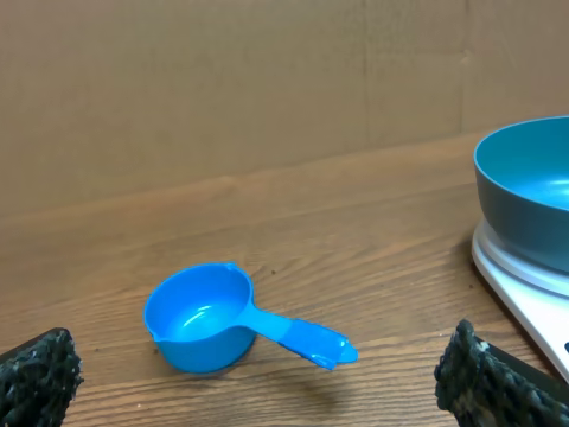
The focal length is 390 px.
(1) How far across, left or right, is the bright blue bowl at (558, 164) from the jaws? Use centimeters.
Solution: 26.2 cm to the right to line up with the bright blue bowl at (558, 164).
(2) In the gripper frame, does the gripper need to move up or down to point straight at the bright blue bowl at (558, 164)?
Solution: To aim directly at the bright blue bowl at (558, 164), the end effector must shift, in its own frame, down.
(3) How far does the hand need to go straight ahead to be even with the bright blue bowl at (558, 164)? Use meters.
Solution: The bright blue bowl at (558, 164): 0.257 m.
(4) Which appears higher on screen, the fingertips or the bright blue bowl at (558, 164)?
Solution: The bright blue bowl at (558, 164) is higher in the frame.
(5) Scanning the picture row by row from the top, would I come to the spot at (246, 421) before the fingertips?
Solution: No.
